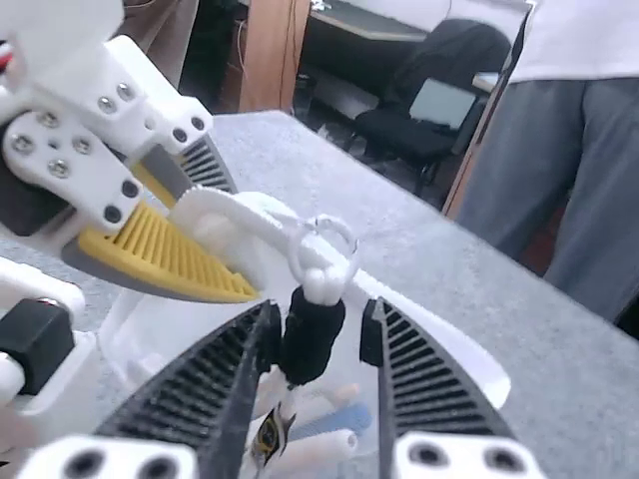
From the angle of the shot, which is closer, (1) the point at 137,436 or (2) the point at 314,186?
(1) the point at 137,436

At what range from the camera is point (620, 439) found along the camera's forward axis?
397mm

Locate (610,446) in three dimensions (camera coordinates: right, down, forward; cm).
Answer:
(25.6, 18.4, 39.0)

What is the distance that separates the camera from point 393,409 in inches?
3.43

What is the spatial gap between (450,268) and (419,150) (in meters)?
1.396

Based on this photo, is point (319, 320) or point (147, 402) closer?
point (147, 402)

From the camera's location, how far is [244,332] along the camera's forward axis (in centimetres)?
11.3

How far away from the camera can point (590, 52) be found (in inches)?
28.56

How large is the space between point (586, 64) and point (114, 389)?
809 millimetres

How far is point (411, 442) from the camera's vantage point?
75 mm

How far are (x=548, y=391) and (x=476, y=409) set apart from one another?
0.407 meters

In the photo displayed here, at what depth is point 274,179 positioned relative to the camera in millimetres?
674

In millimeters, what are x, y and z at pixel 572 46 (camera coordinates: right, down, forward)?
(425, -307, 746)

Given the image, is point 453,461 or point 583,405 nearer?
point 453,461

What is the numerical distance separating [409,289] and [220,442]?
1.478ft

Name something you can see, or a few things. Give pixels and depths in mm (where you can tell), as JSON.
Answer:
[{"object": "chair", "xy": [418, 120]}, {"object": "wooden post", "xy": [267, 56]}, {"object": "pouch", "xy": [228, 214]}, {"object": "toggle", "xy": [312, 338], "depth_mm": 126}]

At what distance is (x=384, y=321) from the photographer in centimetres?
11.8

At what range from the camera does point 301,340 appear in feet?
0.415
